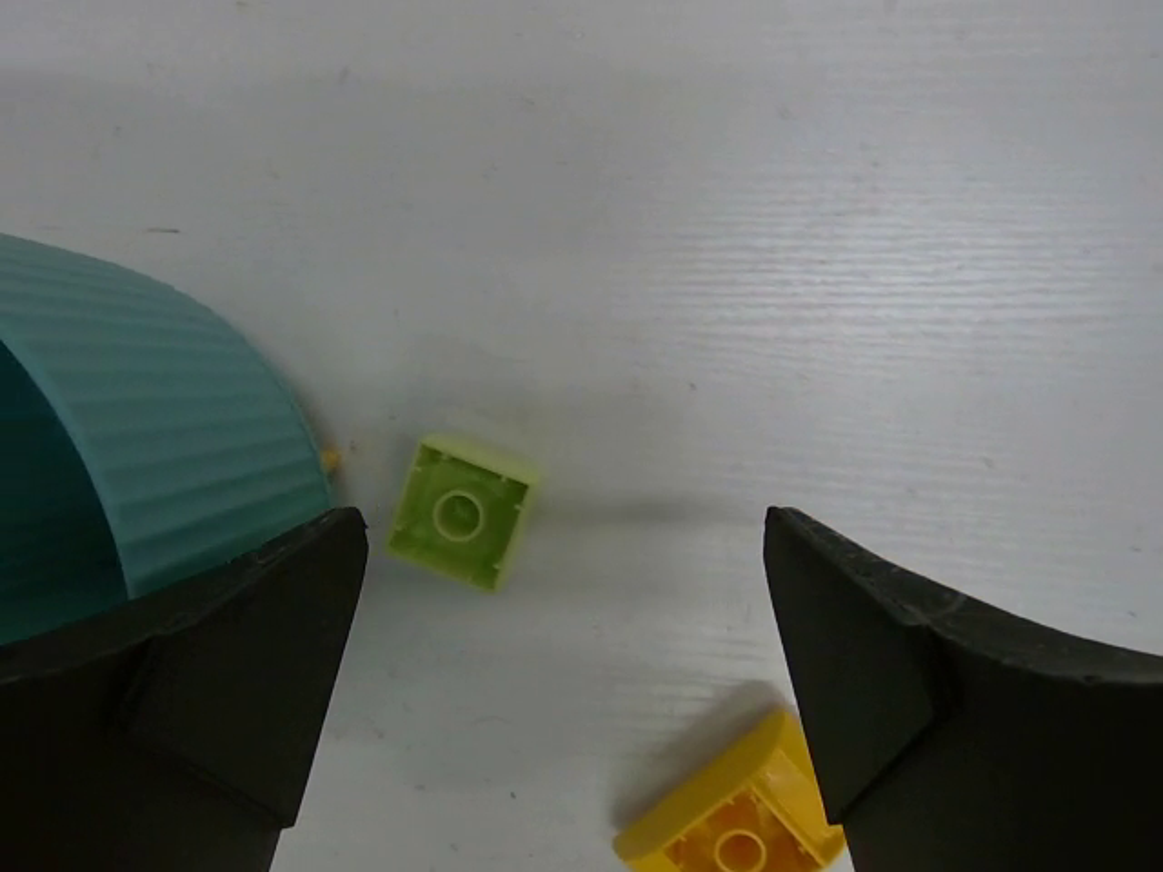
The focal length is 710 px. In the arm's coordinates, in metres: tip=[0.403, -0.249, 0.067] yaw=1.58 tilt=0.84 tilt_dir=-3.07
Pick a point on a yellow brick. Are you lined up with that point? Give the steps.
Yellow brick: at (738, 827)
Going straight down, the gripper lands at: (577, 496)
Error right in the picture ≈ 0.042 m
Error up in the picture ≈ -0.084 m
Picture right, in the arm's axes = (cos(yaw), sin(yaw)) = (cos(1.58), sin(1.58)) = (-0.009, 1.000)
Picture up, in the arm's axes = (-sin(yaw), cos(yaw)) = (-1.000, -0.009)
Move = error right × picture right + error up × picture up = 0.042 × (-0.009, 1.000) + (-0.084) × (-1.000, -0.009) = (0.084, 0.043) m
Goal = tip + move = (0.403, -0.249) + (0.084, 0.043) = (0.487, -0.206) m
Distance to move = √(0.084² + 0.043²) = 0.094 m
Lined up (within 0.02 m)? 0.094 ≥ 0.02, so no
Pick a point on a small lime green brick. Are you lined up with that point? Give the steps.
Small lime green brick: at (464, 513)
Going straight down, the gripper lands at: (577, 496)
Error right in the picture ≈ -0.028 m
Error up in the picture ≈ -0.003 m
Picture right, in the arm's axes = (cos(yaw), sin(yaw)) = (cos(1.58), sin(1.58)) = (-0.009, 1.000)
Picture up, in the arm's axes = (-sin(yaw), cos(yaw)) = (-1.000, -0.009)
Move = error right × picture right + error up × picture up = -0.028 × (-0.009, 1.000) + (-0.003) × (-1.000, -0.009) = (0.003, -0.028) m
Goal = tip + move = (0.403, -0.249) + (0.003, -0.028) = (0.406, -0.277) m
Distance to move = √(0.003² + (-0.028)²) = 0.028 m
Lined up (within 0.02 m)? 0.028 ≥ 0.02, so no
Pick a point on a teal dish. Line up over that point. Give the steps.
Teal dish: at (144, 436)
Going straight down, the gripper lands at: (577, 496)
Error right in the picture ≈ -0.070 m
Error up in the picture ≈ 0.020 m
Picture right, in the arm's axes = (cos(yaw), sin(yaw)) = (cos(1.58), sin(1.58)) = (-0.009, 1.000)
Picture up, in the arm's axes = (-sin(yaw), cos(yaw)) = (-1.000, -0.009)
Move = error right × picture right + error up × picture up = -0.070 × (-0.009, 1.000) + 0.020 × (-1.000, -0.009) = (-0.019, -0.070) m
Goal = tip + move = (0.403, -0.249) + (-0.019, -0.070) = (0.384, -0.319) m
Distance to move = √((-0.019)² + (-0.070)²) = 0.073 m
Lined up before moving (within 0.02 m)? 0.073 ≥ 0.02, so no
